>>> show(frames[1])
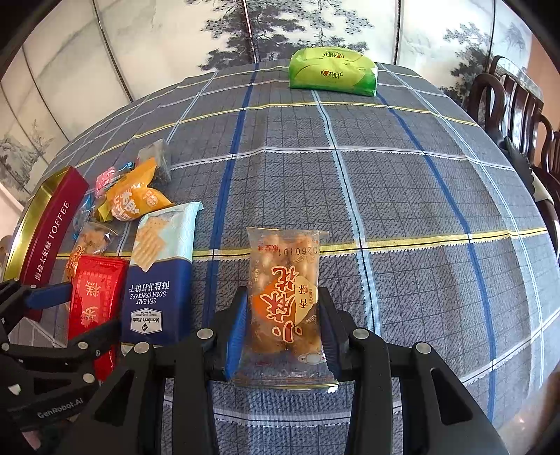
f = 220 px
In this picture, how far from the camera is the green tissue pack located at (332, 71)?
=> Roughly 24 centimeters from the viewpoint.
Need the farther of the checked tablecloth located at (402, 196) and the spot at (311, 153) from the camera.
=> Probably the spot at (311, 153).
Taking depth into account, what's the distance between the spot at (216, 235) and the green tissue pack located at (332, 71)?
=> roughly 28 centimeters
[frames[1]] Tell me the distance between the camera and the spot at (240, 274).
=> I'd say 14 centimeters.
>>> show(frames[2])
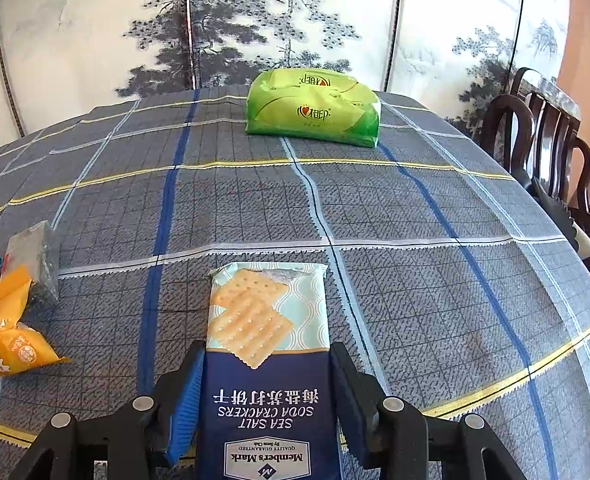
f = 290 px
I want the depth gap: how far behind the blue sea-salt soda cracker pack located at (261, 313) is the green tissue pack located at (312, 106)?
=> Something like 14 centimeters.
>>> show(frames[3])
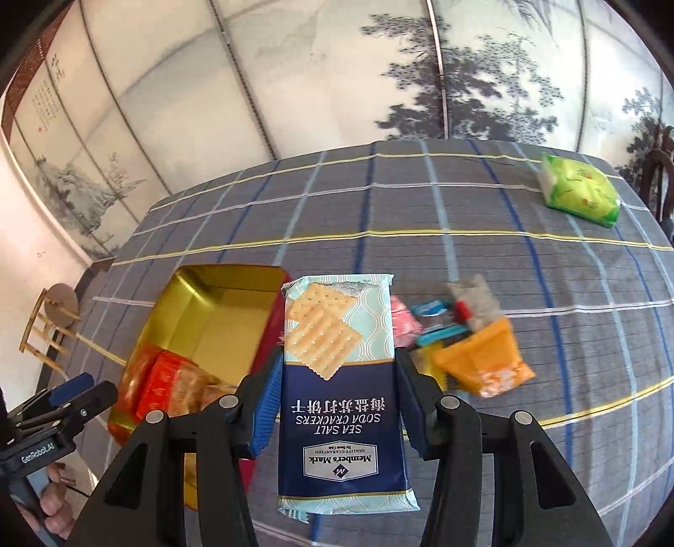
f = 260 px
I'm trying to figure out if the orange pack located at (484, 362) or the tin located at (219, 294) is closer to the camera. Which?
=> The orange pack is in front.
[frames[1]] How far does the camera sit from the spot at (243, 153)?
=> The spot at (243, 153) sits about 20 centimeters away.
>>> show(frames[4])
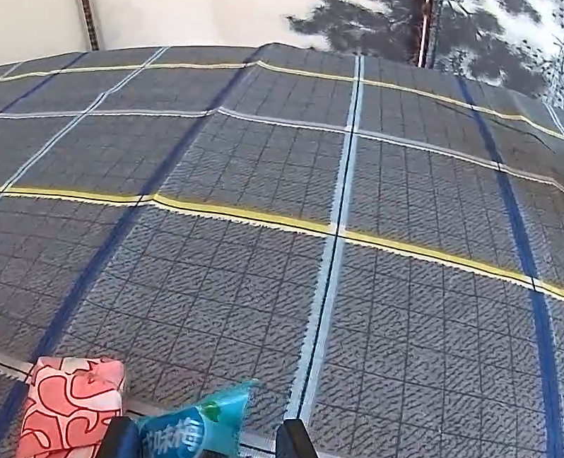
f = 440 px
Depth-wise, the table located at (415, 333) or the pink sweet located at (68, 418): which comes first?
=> The pink sweet is in front.
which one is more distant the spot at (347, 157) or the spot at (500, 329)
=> The spot at (347, 157), I'd say.
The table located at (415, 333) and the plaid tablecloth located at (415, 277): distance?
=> Looks like 3 centimeters.
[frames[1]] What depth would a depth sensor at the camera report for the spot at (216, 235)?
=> 16 centimeters or so.
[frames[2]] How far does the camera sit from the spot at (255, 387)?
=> 9 centimeters or so.
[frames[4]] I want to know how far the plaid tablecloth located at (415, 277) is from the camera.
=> Approximately 19 centimeters.
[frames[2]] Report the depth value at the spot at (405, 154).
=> I'd say 29 centimeters.
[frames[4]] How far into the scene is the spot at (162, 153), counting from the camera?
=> The depth is 26 centimeters.
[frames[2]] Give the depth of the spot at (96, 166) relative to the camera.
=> Maybe 24 centimeters.
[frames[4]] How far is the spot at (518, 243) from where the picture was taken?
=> The spot at (518, 243) sits about 21 centimeters away.
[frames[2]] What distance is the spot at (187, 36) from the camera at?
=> It's about 46 centimeters away.
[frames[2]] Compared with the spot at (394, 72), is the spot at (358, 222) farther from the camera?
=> No.
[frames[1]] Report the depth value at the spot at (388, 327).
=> It's about 11 centimeters away.
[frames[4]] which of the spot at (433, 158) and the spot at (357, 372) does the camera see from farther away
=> The spot at (433, 158) is the more distant one.
